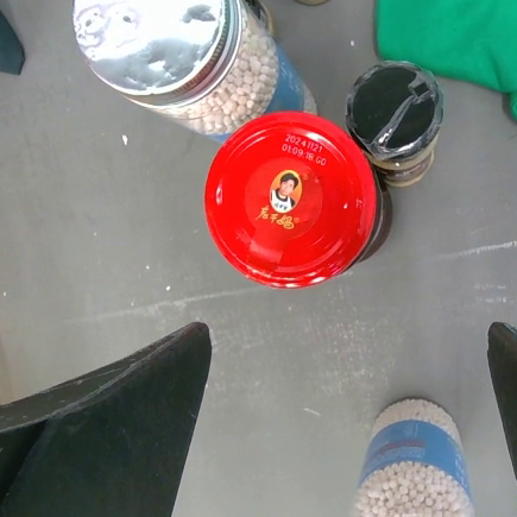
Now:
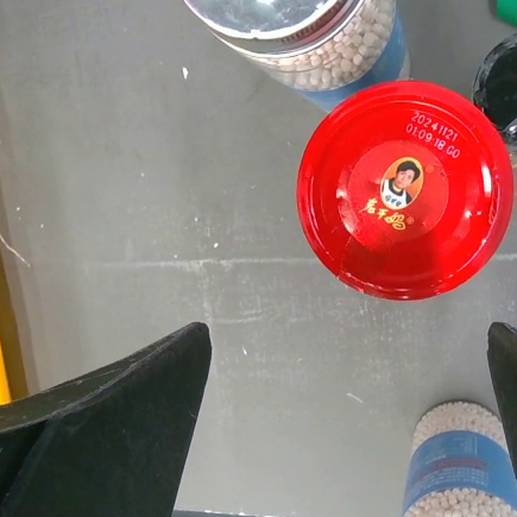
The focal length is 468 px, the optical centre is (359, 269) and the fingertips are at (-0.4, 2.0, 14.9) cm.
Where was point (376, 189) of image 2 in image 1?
[266, 199]
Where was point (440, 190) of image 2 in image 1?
[315, 192]
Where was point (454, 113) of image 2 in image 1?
[317, 131]
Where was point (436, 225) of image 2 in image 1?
[318, 219]
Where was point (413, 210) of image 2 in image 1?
[297, 211]
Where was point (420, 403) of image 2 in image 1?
[372, 407]
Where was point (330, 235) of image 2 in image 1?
[236, 243]
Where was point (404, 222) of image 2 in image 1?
[292, 222]
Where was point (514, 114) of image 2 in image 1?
[377, 129]
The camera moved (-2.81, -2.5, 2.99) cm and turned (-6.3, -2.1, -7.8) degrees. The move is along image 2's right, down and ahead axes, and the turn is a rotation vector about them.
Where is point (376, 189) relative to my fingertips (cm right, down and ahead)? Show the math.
Match in image 1: (266, 199)
Lens distortion: small
Corrected for the turn = (266, 199) rotated by (6.3, 2.1, 7.8) degrees = (296, 135)
Shift in x = 296 - 376 = -80 px
Pixels from centre = 296 - 359 = -63 px
Depth = (focal length · move right - pixels from centre · move ahead) / shift = (468 · (-2.81) - (-63) · 2.99) / (-80) = (-1315.08 - (-188.37)) / (-80) = -1126.71 / (-80) = 14.1 cm
Right of the camera = (x - centre x) · depth / focal length = (376 - 359) · 14.1 / 468 = 0.5 cm
Down from the camera = (y - centre y) · depth / focal length = (189 - 269) · 14.1 / 468 = -2.4 cm
From the fingertips = (right, down, depth) - fingertips = (0.5, -2.4, 14.1) - (-0.4, 2.0, 14.9) = (0.9, -4.4, -0.8) cm
Between the fingers? no
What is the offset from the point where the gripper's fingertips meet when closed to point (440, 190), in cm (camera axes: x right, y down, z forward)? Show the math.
Match in image 1: (315, 192)
Lens distortion: small
Corrected for the turn = (315, 192) rotated by (6.3, 2.1, 7.8) degrees = (346, 134)
Shift in x = 346 - 440 = -94 px
Pixels from centre = 346 - 359 = -13 px
Depth = (focal length · move right - pixels from centre · move ahead) / shift = (468 · (-2.81) - (-13) · 2.99) / (-94) = (-1315.08 - (-38.87)) / (-94) = -1276.21 / (-94) = 13.6 cm
Right of the camera = (x - centre x) · depth / focal length = (440 - 359) · 13.6 / 468 = 2.4 cm
Down from the camera = (y - centre y) · depth / focal length = (190 - 269) · 13.6 / 468 = -2.3 cm
From the fingertips = (right, down, depth) - fingertips = (2.4, -2.3, 13.6) - (-0.4, 2.0, 14.9) = (2.8, -4.3, -1.3) cm
Between the fingers? no
